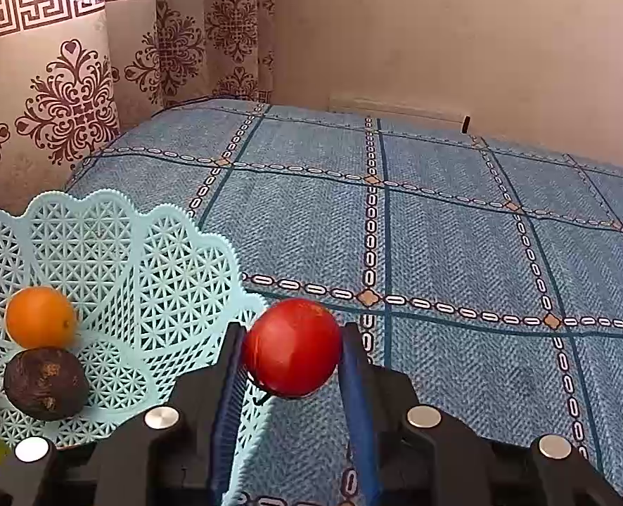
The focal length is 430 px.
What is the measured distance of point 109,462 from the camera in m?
0.06

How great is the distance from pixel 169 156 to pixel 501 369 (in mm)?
308

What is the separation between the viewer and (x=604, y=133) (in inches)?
44.18

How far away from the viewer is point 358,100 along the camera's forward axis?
1.20 meters

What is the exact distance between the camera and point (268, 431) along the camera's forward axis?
18.8 cm

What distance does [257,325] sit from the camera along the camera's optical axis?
117 millimetres

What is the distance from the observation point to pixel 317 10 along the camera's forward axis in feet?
3.43

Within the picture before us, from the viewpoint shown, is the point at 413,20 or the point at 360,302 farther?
the point at 413,20

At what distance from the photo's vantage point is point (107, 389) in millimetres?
189

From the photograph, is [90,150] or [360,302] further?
[90,150]

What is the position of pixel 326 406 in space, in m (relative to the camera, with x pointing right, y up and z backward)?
(0.008, -0.075, -0.201)

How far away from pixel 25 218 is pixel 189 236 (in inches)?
4.12

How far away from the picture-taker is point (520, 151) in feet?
1.51

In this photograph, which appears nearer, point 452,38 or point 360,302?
point 360,302

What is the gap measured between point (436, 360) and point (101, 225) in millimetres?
201

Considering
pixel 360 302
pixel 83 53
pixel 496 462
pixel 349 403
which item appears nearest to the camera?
pixel 496 462

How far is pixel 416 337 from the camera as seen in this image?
9.33 inches

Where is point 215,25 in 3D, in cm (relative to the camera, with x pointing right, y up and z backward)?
(-17.6, 42.2, -71.3)

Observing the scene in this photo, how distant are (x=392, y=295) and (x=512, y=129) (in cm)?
115.6

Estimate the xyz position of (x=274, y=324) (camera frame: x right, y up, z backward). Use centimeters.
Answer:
(-1.0, -1.9, -11.3)

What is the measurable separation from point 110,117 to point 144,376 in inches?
12.16

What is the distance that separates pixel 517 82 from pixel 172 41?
0.99 meters

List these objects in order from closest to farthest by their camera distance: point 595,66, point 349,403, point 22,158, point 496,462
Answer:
point 496,462 → point 349,403 → point 22,158 → point 595,66
